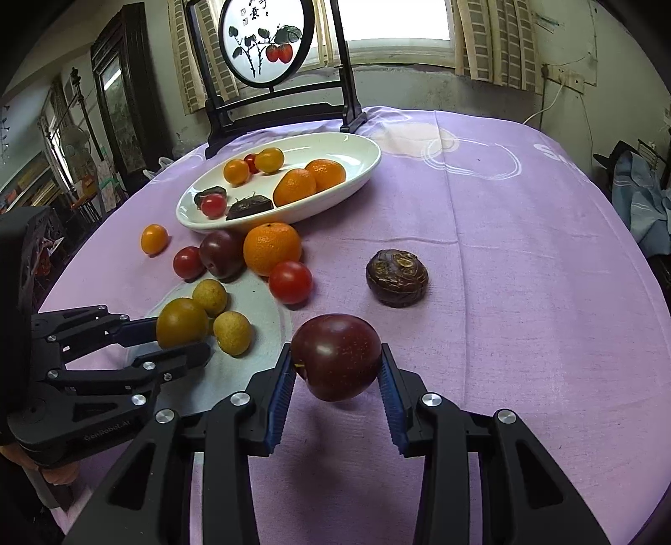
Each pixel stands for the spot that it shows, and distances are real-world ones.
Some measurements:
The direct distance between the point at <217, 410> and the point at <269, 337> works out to 4 inches.
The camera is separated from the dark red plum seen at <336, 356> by 4 inches.
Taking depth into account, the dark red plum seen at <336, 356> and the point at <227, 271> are 5 inches apart.
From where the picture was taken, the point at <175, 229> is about 11 inches away.
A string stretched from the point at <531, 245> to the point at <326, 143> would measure 12 inches.
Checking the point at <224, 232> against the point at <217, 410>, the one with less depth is the point at <217, 410>.
